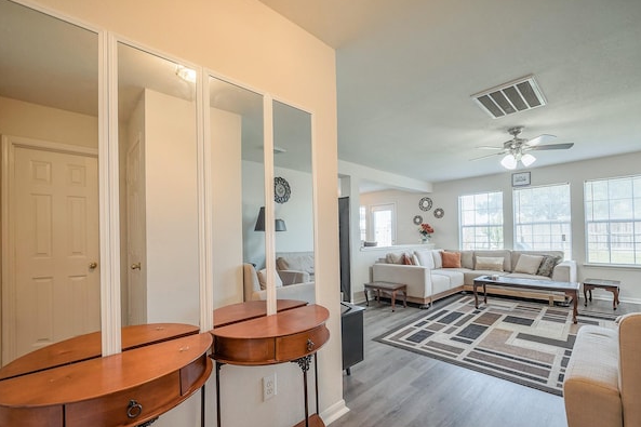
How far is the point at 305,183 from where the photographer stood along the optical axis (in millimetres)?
1924

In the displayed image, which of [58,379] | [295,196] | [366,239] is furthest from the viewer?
[366,239]

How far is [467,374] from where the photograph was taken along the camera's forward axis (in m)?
2.52

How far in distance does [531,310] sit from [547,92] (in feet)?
10.8

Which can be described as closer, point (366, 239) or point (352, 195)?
point (352, 195)

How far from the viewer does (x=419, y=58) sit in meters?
2.19

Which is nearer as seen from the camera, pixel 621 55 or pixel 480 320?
pixel 621 55

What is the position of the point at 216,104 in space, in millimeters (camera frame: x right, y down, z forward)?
(-564, -595, 1580)

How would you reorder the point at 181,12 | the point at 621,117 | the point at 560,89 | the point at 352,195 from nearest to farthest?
the point at 181,12 < the point at 560,89 < the point at 621,117 < the point at 352,195

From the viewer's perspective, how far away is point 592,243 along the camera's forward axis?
5253 mm

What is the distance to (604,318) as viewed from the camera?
3.93 m

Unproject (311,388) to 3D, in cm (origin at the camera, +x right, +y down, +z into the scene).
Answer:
(-5, 113, 189)

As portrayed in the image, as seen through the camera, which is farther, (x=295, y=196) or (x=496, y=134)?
(x=496, y=134)

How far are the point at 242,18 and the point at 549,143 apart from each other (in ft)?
15.1

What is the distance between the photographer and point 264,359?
1333mm

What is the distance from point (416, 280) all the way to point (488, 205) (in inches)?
125

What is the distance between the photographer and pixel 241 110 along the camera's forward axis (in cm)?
169

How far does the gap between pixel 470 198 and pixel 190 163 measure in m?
6.90

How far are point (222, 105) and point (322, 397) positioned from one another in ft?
6.27

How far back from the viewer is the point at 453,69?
233 cm

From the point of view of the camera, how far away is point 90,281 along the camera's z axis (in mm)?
1157

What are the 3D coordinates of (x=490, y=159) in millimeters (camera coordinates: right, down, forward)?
(3006, -957, 5096)

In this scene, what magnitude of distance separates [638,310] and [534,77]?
14.3 feet
